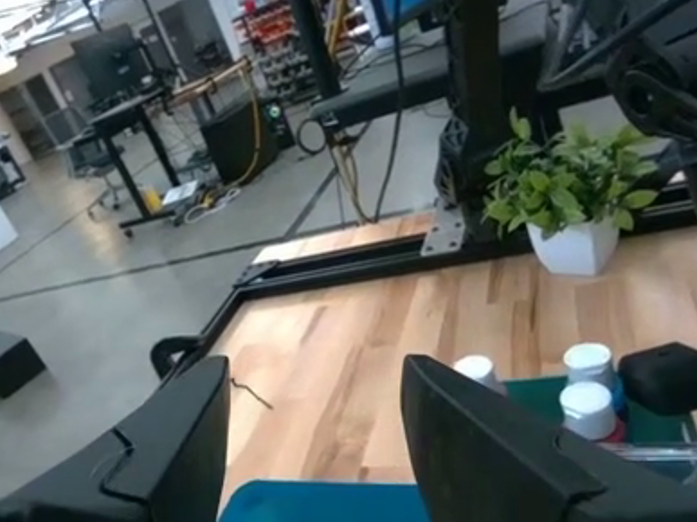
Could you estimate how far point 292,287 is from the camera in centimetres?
84.7

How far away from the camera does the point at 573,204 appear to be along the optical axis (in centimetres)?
57.0

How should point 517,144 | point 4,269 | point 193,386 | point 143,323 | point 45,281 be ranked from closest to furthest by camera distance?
point 193,386, point 517,144, point 143,323, point 45,281, point 4,269

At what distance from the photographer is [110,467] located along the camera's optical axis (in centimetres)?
6.1

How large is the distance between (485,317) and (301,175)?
4.089m

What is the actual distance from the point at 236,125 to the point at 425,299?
456.3 cm

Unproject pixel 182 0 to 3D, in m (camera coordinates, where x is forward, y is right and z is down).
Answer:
(5.599, -1.628, -2.556)

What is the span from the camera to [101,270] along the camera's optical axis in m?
4.231

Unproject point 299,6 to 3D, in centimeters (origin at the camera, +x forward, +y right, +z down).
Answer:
(120.3, -10.2, -52.1)

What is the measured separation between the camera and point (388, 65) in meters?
1.333

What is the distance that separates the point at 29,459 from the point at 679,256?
2.534 metres

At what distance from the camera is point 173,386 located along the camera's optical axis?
0.288 feet

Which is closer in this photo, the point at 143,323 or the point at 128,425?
the point at 128,425

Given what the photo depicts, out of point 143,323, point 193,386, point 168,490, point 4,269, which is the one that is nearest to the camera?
point 168,490

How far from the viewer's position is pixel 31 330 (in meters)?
3.608

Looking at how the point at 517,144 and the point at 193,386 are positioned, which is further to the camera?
the point at 517,144

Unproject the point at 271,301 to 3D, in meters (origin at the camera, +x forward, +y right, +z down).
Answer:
(0.844, -0.114, 0.059)

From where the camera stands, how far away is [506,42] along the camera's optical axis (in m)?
1.122

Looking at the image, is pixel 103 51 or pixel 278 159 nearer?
pixel 103 51

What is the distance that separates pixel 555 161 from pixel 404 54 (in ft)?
2.900

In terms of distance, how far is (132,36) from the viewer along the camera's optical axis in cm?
455.0

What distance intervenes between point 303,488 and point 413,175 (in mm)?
3228

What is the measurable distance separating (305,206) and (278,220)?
0.215 m
